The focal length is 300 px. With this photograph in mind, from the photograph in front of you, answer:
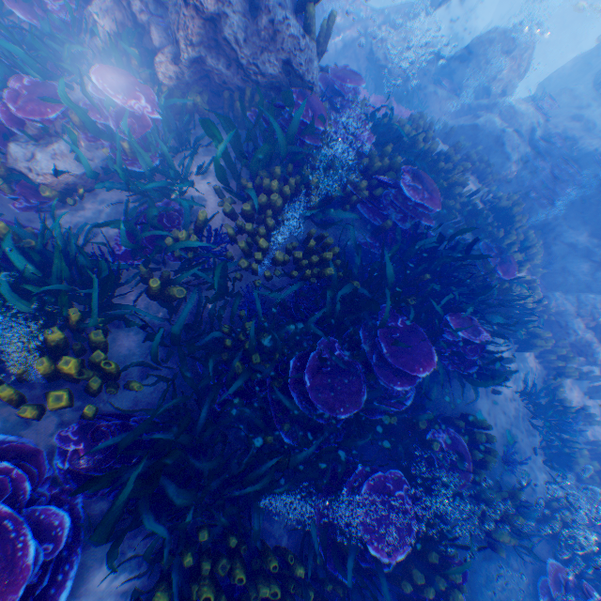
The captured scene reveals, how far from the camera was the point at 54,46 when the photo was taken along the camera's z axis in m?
5.11

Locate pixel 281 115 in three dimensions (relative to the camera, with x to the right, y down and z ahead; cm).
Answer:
(-35, -332, 541)

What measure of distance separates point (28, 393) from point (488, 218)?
36.0ft

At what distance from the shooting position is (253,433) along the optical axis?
4.36 meters

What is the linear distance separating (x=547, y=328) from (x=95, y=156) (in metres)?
11.8

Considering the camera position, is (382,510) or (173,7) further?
(173,7)

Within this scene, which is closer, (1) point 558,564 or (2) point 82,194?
(2) point 82,194

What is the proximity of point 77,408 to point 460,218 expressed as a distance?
9104mm

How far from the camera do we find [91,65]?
5055 mm

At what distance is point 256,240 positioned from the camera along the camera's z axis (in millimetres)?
4816

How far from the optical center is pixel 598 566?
6.00m

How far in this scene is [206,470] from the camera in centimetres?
360

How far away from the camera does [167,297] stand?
438 cm

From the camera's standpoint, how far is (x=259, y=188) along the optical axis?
16.2 feet

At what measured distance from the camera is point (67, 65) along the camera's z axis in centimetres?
474

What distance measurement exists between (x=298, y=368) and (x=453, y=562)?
3.83 m

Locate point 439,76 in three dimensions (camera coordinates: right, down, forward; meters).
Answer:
(6.81, -11.02, 14.78)

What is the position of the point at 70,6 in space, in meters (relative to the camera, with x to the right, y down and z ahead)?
(-3.72, -4.76, 4.86)

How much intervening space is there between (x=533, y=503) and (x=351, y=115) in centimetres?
881

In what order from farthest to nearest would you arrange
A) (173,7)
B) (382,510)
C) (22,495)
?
(173,7) → (382,510) → (22,495)

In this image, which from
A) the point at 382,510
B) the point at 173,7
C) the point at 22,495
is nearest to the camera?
the point at 22,495

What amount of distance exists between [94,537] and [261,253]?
3824 millimetres

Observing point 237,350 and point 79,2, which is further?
point 79,2
